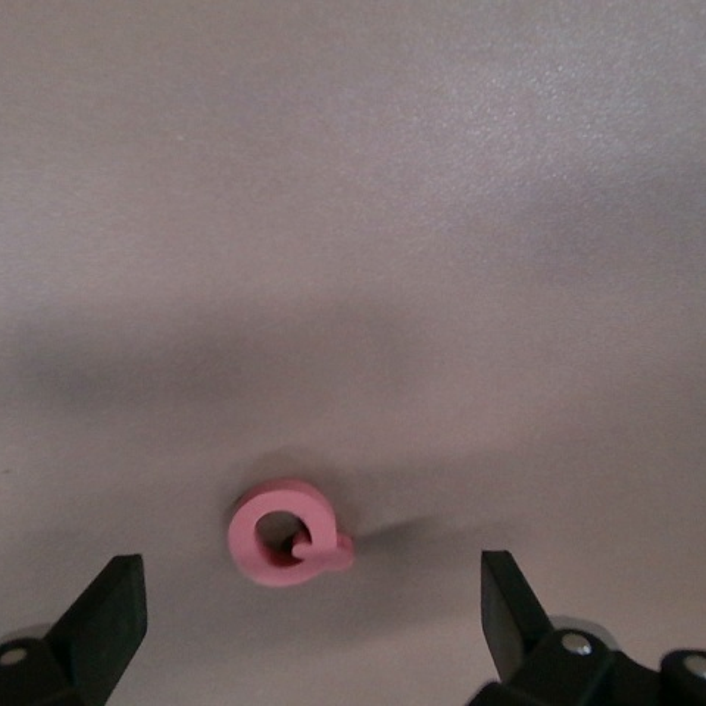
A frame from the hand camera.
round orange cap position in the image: Round orange cap not found
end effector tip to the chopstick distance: Not in frame
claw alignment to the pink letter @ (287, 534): Left by 0.9cm, then up by 0.2cm
